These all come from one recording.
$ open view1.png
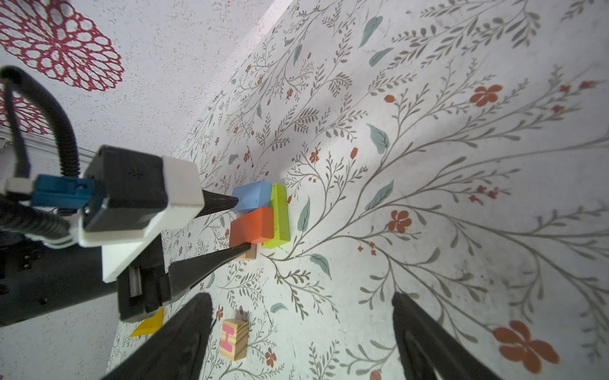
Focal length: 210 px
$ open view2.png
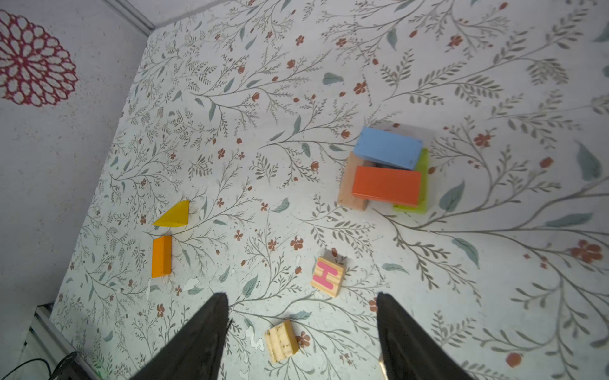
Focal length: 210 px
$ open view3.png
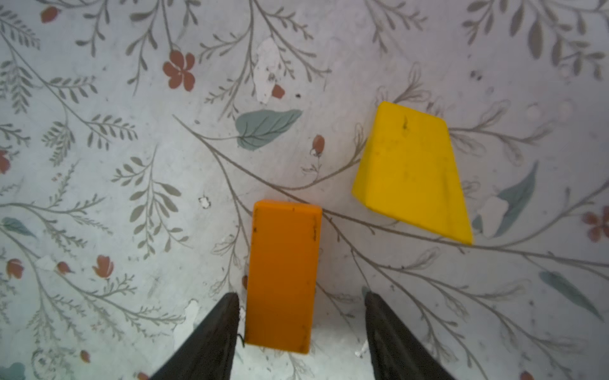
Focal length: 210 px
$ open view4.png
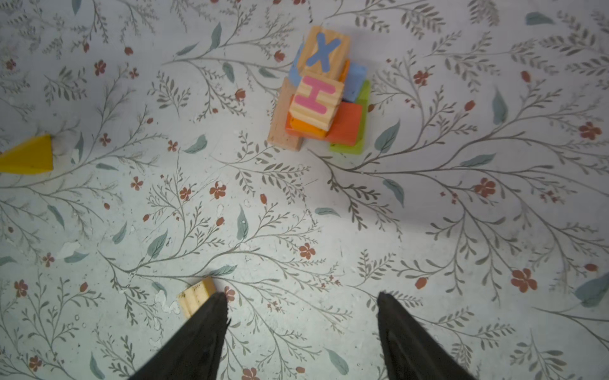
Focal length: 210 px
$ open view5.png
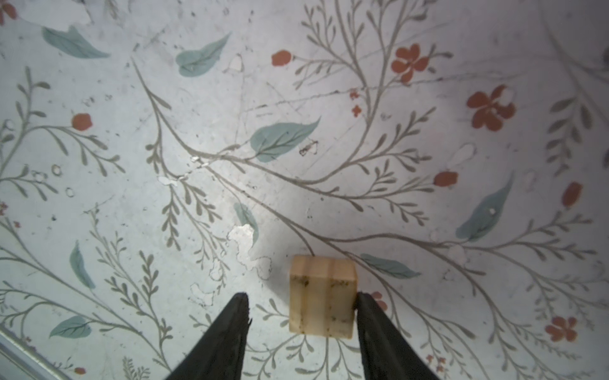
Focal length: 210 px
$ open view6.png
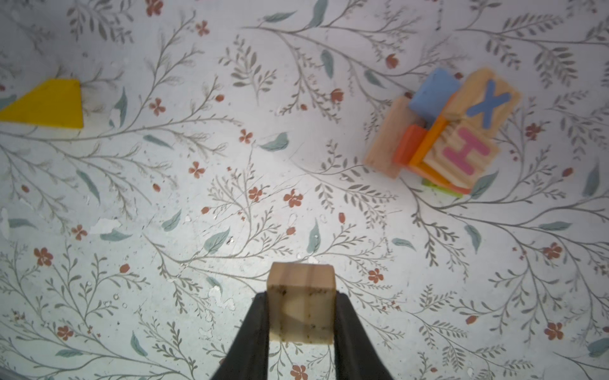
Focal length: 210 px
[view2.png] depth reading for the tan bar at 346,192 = 0.235 m.
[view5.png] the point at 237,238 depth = 0.108 m.
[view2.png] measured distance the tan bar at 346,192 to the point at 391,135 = 0.071 m.
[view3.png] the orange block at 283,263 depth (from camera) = 0.087 m.
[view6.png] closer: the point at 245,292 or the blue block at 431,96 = The blue block at 431,96.
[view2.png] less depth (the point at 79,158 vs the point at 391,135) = The point at 391,135.
